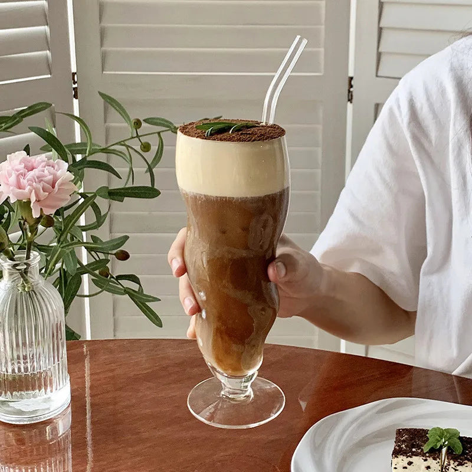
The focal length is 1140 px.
> I'm about to grab the glass straw. How wide is it? In inches, please. Just the number.
0.3
> Check the length of the green herb garnish at (223, 127). In inches, please. Just the number.
1.7
> Which has the bigger maximum extent, the glass cup foot or the tall glass cup at (232, 265)?
tall glass cup
